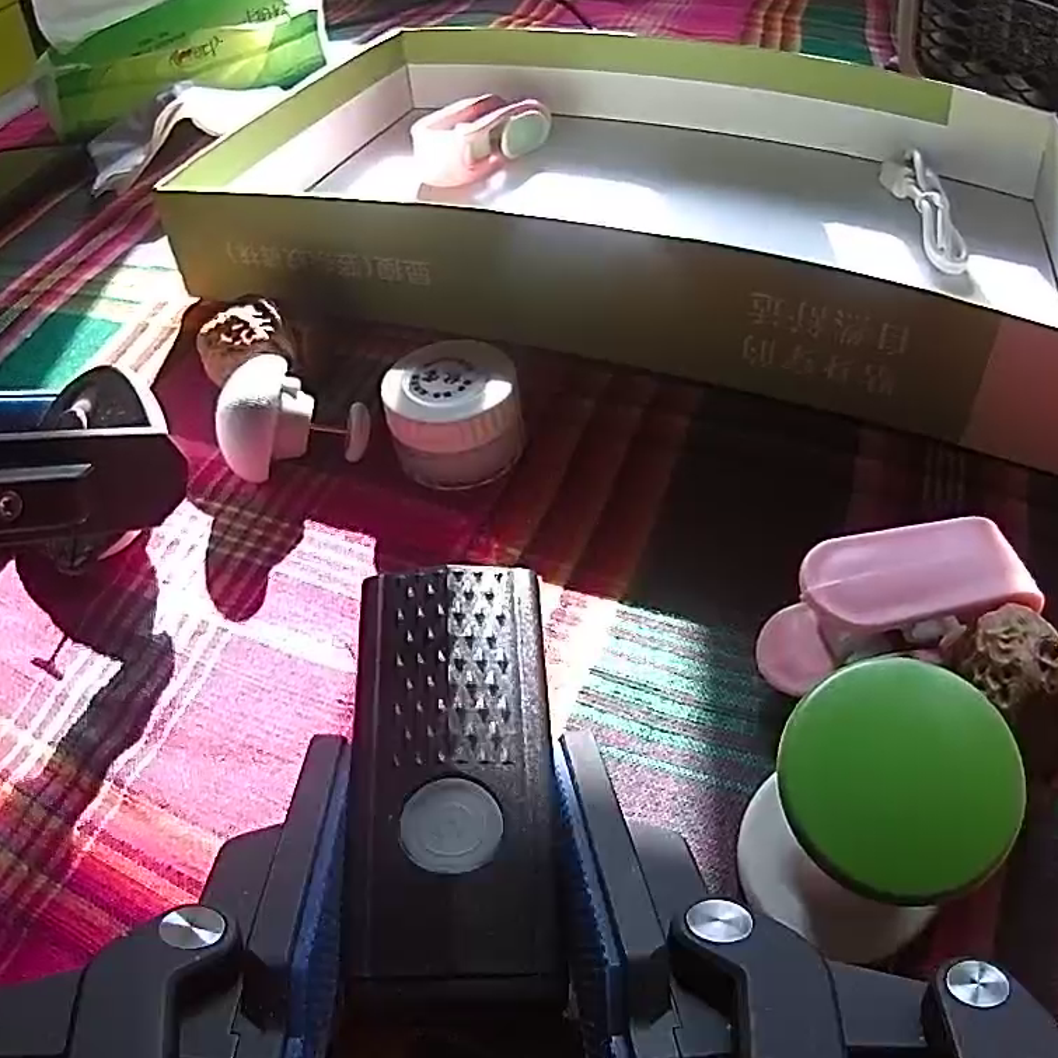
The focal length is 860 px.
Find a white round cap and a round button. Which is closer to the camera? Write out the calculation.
White round cap: pixel (451, 398), depth ≈ 16.3 cm
Round button: pixel (451, 821), depth ≈ 10.4 cm
Comparison: 10.4 < 16.3
Answer: round button
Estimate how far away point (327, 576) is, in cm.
16.3
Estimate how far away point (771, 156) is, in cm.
25.2
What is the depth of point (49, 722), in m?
0.148
